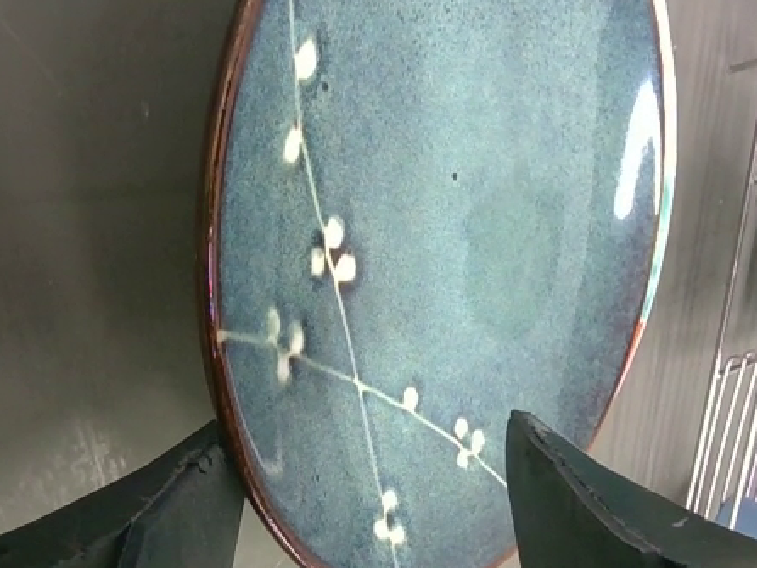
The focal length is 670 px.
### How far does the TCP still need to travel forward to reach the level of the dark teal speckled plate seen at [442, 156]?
Approximately 8.3 cm.

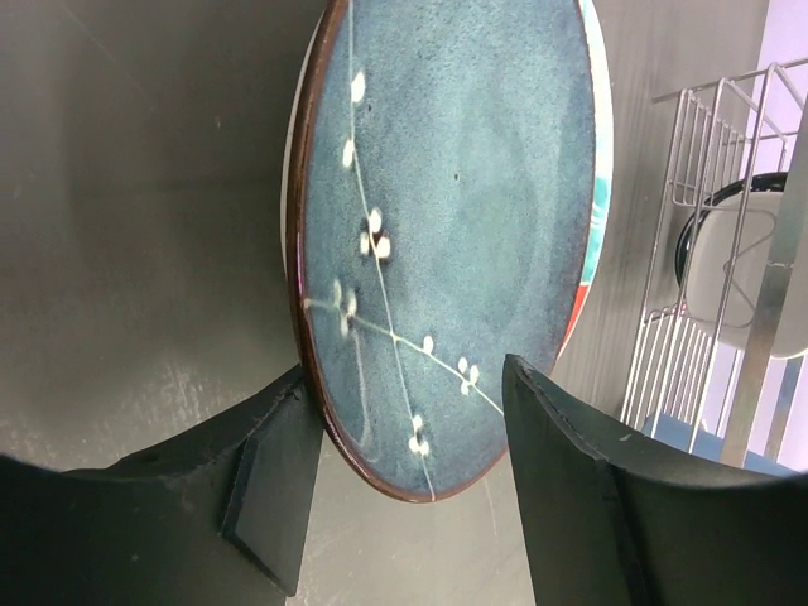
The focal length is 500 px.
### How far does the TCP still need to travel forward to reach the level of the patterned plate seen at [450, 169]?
Approximately 8.1 cm.

